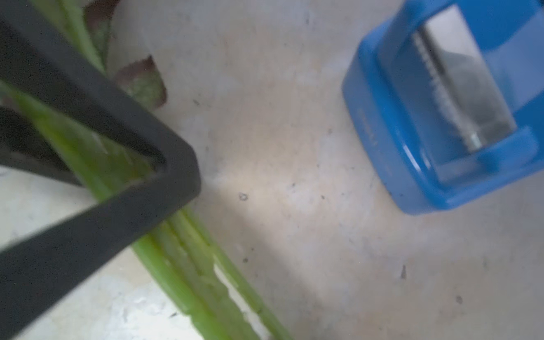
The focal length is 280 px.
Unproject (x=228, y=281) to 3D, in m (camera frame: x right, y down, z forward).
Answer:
(-0.012, 0.031, 0.081)

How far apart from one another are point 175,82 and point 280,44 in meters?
0.033

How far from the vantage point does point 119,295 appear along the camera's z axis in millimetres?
89

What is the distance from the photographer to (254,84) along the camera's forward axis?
8.7cm

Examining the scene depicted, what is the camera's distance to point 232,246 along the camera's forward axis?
0.276ft

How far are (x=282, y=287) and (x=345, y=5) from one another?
0.080 m

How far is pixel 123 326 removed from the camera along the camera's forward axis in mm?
89

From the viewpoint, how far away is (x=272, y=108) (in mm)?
86

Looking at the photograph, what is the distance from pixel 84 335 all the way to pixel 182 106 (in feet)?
0.242

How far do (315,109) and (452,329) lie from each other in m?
0.075

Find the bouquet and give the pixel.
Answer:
[204, 282]

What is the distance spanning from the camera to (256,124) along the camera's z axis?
86mm

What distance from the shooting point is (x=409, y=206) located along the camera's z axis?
74 millimetres

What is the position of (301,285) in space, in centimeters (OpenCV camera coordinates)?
(0.9, 3.3, 8.1)

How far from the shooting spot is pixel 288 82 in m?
0.085
